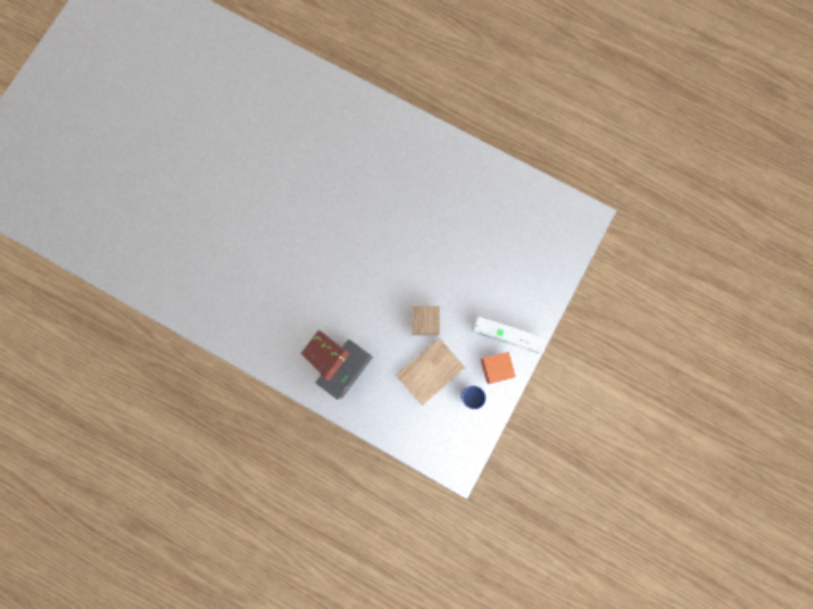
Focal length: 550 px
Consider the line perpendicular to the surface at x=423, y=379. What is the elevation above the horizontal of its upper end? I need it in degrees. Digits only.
90
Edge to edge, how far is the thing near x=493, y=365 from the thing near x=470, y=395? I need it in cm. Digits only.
1.8
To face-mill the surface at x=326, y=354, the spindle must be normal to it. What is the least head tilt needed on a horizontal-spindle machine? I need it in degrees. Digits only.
36
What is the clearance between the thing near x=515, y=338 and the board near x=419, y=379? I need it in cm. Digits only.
5.9
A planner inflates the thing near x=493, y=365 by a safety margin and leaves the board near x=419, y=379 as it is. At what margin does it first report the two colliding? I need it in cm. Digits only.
3.4
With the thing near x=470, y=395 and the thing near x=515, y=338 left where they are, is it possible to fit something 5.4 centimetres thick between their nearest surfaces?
Yep.
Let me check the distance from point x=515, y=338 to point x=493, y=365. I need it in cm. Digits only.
6.9
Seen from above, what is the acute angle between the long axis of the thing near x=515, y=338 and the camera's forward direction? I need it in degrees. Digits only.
69
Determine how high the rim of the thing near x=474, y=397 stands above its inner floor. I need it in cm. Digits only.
5.1
